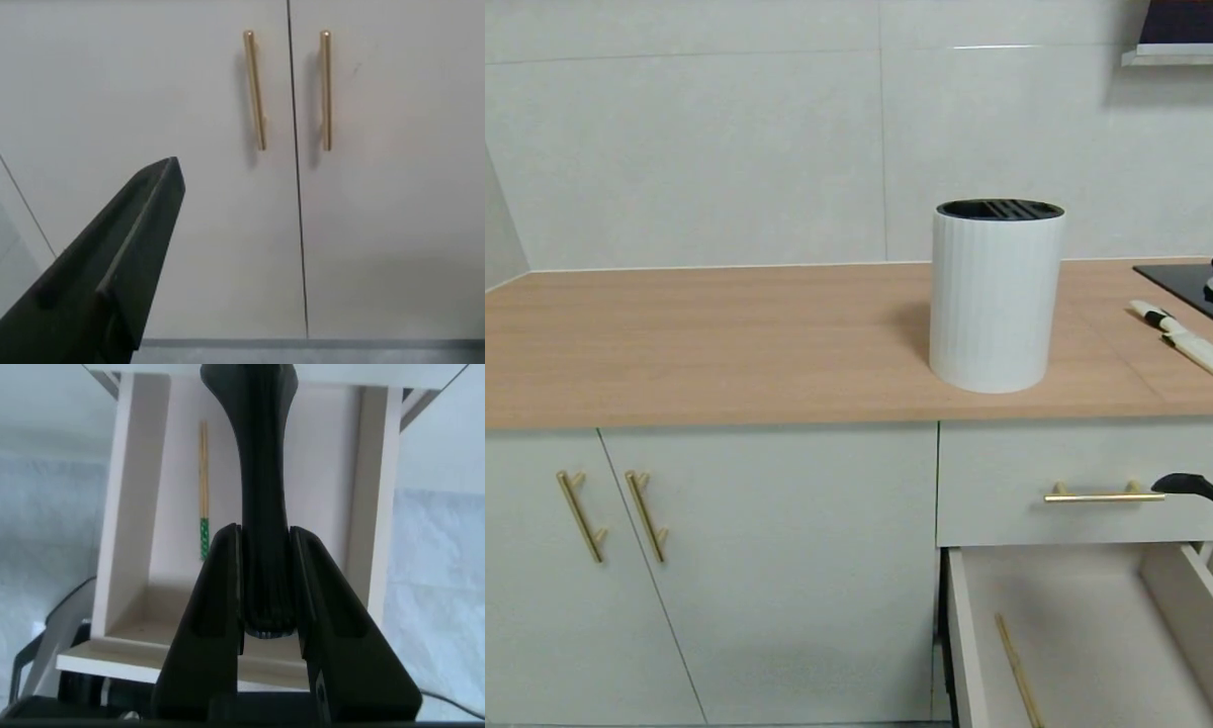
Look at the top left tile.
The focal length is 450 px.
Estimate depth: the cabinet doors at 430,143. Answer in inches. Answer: approx. 21.4 in
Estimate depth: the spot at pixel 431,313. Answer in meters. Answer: approx. 0.776 m
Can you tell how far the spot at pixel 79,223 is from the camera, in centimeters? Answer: approx. 71.0 cm
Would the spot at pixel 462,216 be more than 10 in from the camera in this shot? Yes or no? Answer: yes
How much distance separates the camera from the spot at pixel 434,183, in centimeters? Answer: approx. 58.4 cm
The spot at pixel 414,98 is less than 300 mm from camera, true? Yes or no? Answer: no
